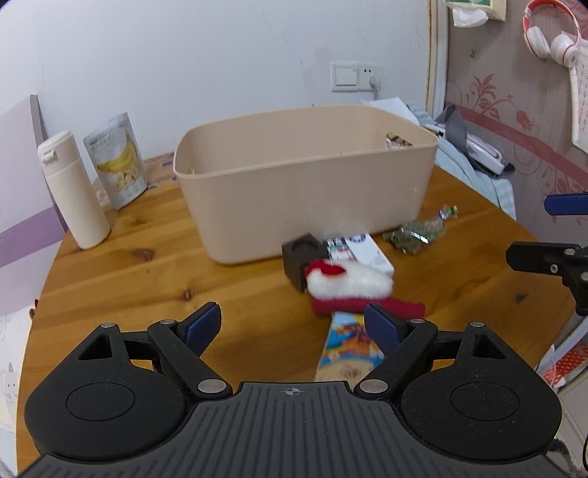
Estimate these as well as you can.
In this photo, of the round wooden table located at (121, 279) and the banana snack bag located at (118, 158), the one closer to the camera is the round wooden table.
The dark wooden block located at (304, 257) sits 24.0 centimeters from the camera.
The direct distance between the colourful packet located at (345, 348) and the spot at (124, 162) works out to 46.1 centimeters.
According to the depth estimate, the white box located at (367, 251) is 28.4 centimeters from the camera.
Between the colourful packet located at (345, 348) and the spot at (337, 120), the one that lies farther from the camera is the spot at (337, 120).
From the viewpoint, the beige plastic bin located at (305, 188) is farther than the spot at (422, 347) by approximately 16.3 centimeters.
